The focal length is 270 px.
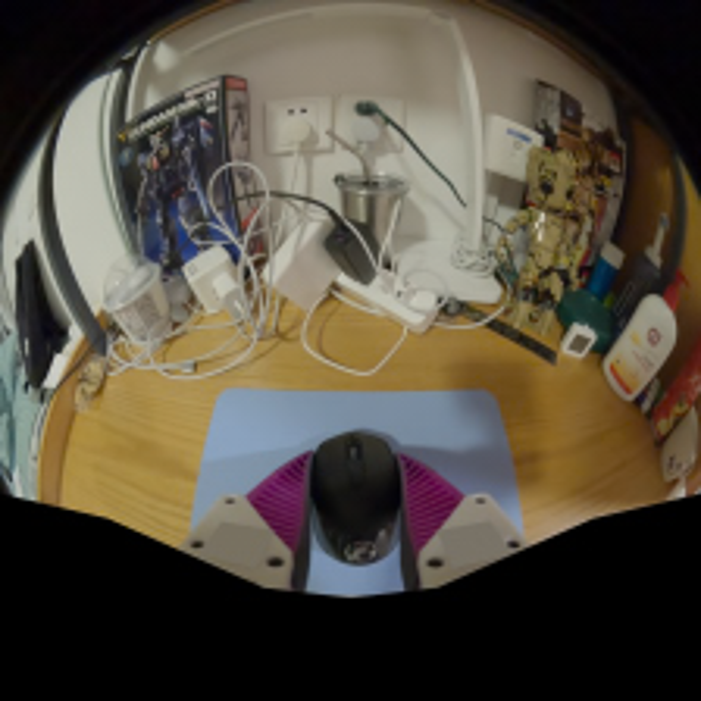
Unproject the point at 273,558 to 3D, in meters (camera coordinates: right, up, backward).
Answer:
(-0.025, -0.067, -0.066)

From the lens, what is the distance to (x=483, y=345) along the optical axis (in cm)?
28.5

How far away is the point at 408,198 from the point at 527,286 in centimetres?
21.2

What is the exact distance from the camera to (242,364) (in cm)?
26.8

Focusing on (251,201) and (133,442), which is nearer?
(133,442)

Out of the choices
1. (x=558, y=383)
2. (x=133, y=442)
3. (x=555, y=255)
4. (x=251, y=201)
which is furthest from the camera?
(x=251, y=201)

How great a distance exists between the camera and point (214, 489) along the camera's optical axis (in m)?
0.181

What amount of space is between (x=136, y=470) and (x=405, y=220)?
1.568 ft

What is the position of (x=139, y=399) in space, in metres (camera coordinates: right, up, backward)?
(-0.238, -0.055, -0.234)

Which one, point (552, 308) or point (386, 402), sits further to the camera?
point (552, 308)

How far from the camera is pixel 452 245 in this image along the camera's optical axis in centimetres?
38.8

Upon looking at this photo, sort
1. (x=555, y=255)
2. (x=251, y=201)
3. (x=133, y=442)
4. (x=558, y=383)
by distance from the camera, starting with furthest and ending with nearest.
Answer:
(x=251, y=201) > (x=555, y=255) > (x=558, y=383) > (x=133, y=442)

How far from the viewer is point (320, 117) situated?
25.8 centimetres

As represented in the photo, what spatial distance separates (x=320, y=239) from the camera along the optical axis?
26.8 centimetres

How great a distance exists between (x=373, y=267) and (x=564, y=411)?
26.6cm

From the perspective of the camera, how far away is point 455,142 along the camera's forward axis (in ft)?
0.914

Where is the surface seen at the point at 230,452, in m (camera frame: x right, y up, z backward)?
(-0.102, -0.087, -0.204)

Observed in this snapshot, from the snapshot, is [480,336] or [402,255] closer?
[480,336]

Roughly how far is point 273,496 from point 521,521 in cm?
19.6

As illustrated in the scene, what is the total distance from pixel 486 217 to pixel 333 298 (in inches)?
10.09

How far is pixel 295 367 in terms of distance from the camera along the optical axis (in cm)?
26.5

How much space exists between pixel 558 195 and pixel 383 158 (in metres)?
0.242

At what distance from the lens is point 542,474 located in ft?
0.593
